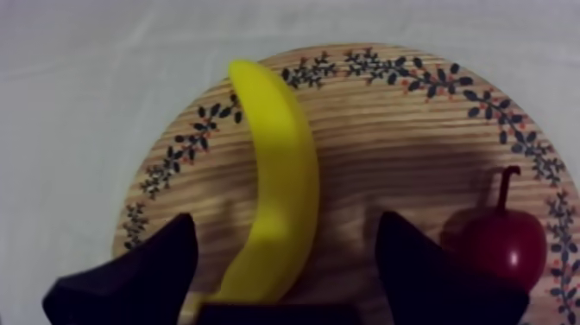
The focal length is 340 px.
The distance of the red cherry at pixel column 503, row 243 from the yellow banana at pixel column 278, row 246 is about 10.4 centimeters.
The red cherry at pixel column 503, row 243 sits 12.3 centimeters from the camera.
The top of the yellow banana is 4.1 centimeters above the table.
